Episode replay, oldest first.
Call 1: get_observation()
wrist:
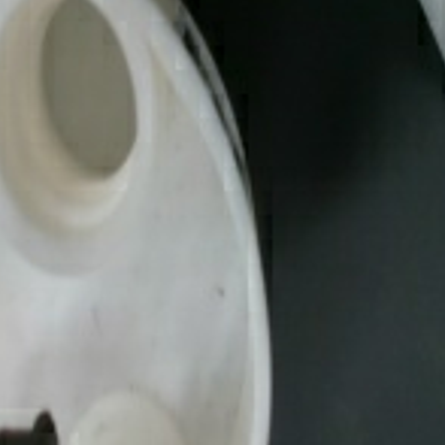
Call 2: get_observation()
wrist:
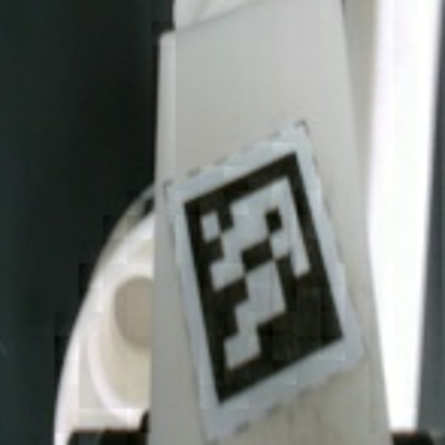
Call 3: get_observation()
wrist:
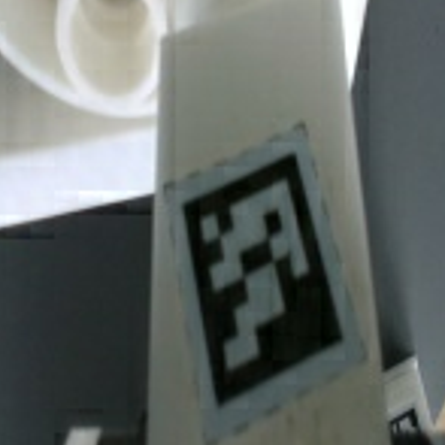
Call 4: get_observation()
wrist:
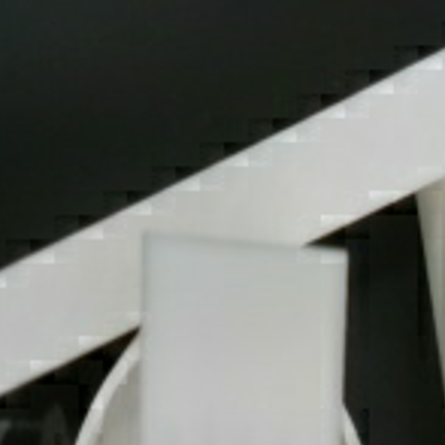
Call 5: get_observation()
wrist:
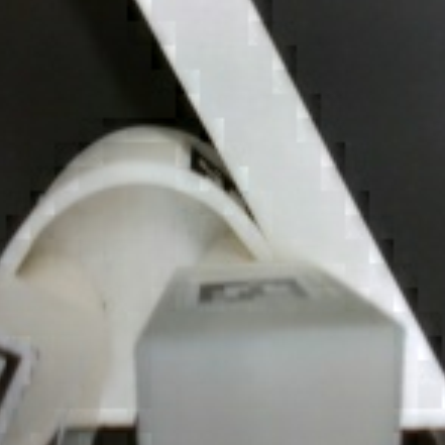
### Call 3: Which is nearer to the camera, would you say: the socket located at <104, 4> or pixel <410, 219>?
the socket located at <104, 4>

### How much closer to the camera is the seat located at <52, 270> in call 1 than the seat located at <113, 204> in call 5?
56 mm

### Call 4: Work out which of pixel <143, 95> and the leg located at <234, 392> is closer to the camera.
the leg located at <234, 392>

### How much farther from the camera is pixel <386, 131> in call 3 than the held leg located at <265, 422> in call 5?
167 mm

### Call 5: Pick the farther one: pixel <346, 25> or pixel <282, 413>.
pixel <346, 25>

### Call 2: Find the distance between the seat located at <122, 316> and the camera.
around 174 mm

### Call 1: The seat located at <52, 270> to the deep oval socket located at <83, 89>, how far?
around 32 mm

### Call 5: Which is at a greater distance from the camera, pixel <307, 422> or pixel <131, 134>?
pixel <131, 134>

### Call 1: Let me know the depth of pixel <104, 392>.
around 114 mm

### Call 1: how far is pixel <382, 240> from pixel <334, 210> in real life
around 13 mm

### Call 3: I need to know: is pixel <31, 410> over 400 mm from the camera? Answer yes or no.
no

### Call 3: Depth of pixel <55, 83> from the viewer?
around 147 mm

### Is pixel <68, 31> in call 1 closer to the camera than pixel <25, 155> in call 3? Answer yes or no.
yes

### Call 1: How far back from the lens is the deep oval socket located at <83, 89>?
around 112 mm

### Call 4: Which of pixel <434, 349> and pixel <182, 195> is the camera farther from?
pixel <434, 349>

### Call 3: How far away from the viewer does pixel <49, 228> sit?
around 226 mm

